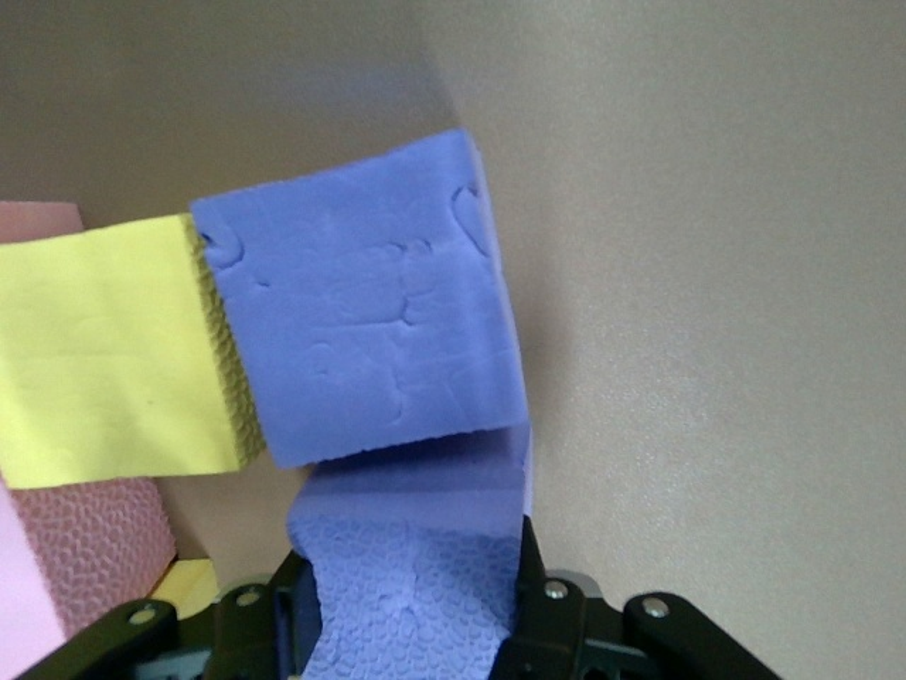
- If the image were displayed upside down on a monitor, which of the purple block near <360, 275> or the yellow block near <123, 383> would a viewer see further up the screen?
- The yellow block
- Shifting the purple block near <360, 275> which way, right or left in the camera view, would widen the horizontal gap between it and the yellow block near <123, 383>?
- Right
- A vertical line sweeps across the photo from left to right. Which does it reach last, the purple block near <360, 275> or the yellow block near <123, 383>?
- The purple block
